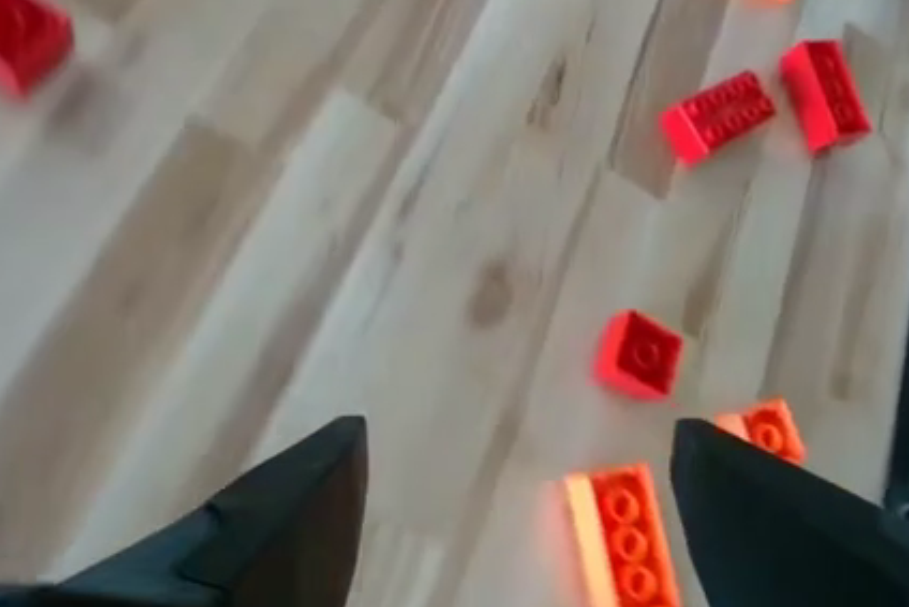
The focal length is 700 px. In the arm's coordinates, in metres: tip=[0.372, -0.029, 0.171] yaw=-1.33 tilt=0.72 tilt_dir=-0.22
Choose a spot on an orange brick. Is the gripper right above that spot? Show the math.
Orange brick: at (622, 552)
Where the gripper would land: (332, 504)
Gap right in the picture ≈ 0.118 m
Gap up in the picture ≈ -0.019 m
Picture right, in the arm's axes = (cos(yaw), sin(yaw)) = (cos(-1.33), sin(-1.33)) = (0.238, -0.971)
Picture up, in the arm's axes = (-sin(yaw), cos(yaw)) = (0.971, 0.238)
Move = gap right · picture right + gap up · picture up = 0.118 · (0.238, -0.971) + (-0.019) · (0.971, 0.238) = (0.010, -0.119) m
Goal = tip + move = (0.372, -0.029) + (0.010, -0.119) = (0.382, -0.148) m
Length of the move = √(0.010² + (-0.119)²) = 0.119 m
Lined up (within 0.02 m)? 0.119 ≥ 0.02, so no
